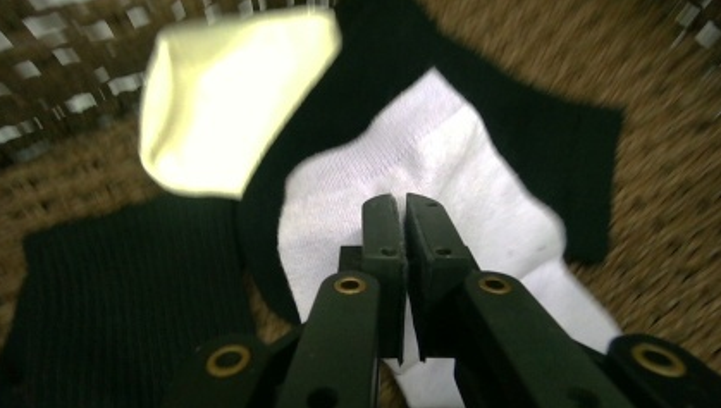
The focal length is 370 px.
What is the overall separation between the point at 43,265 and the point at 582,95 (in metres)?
0.241

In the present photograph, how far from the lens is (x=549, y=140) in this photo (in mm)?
163

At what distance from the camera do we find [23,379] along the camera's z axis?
13.1 cm

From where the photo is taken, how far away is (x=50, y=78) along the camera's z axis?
13.8 centimetres

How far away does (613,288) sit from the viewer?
6.11 inches

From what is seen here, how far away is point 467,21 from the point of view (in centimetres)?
18.8

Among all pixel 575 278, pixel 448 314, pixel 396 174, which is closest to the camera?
pixel 448 314

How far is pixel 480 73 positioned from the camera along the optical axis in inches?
6.03

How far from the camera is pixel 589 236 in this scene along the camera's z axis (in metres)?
0.155

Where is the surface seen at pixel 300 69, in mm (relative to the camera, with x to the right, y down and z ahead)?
(-25, -57, 157)

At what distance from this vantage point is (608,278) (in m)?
0.156

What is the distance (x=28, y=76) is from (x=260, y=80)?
8.1 cm

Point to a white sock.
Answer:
(443, 171)

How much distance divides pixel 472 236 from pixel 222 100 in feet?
0.366

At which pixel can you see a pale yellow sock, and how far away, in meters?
[228, 93], 0.152 meters

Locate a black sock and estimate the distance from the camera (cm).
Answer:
[546,135], 16.3 cm

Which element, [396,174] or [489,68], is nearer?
[396,174]

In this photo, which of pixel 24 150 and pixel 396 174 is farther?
pixel 24 150

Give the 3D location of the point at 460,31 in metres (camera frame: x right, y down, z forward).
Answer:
(0.050, -0.086, 0.186)
